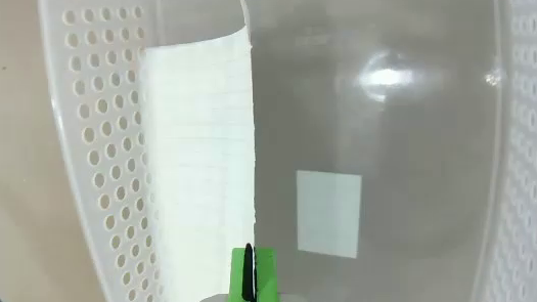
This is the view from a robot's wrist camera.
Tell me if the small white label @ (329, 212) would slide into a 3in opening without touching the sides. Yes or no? yes
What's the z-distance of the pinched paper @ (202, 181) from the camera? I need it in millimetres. about 210mm
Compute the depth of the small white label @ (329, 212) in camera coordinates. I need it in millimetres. about 200mm
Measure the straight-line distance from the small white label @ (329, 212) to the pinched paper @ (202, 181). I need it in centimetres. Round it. about 7cm
